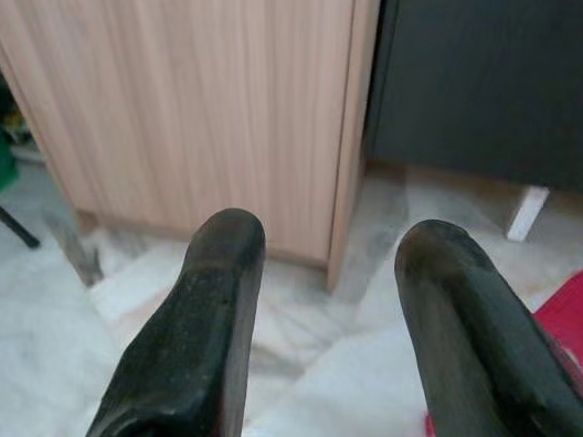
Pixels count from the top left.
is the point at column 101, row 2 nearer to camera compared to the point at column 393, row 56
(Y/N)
Y.
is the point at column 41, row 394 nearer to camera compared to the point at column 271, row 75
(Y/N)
N.
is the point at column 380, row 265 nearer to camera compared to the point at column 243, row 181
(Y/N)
N.
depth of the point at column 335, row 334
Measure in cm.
Somewhere near 81.4 centimeters.
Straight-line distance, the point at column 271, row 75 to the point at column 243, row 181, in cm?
Best guess: 20.0 centimeters.
